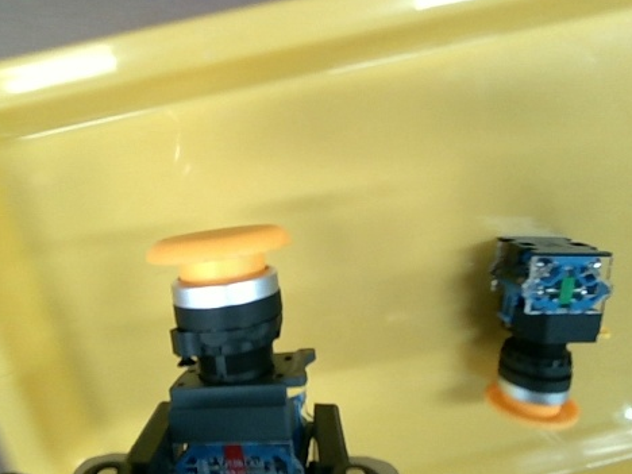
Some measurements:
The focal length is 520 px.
- closer to camera: the yellow button at pixel (220, 308) or the surface at (11, 328)? Answer in JSON.
- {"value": "yellow button at pixel (220, 308)"}
- Could you check which is nearer to the camera, the surface at (184, 165) or the surface at (484, 443)? Answer in JSON.
- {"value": "surface at (184, 165)"}
- How much farther away does the surface at (523, 224) sit than the surface at (15, 222)? Report lengths in millimeters. Answer in JSON.
- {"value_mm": 38}
- Which is farther out, the surface at (403, 311) or the surface at (51, 258)? Answer in JSON.
- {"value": "surface at (403, 311)"}
- Could you work out the distance between the yellow button at pixel (220, 308) and the surface at (15, 222)? Report lengths in millimeters. Answer in JSON.
- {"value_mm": 115}
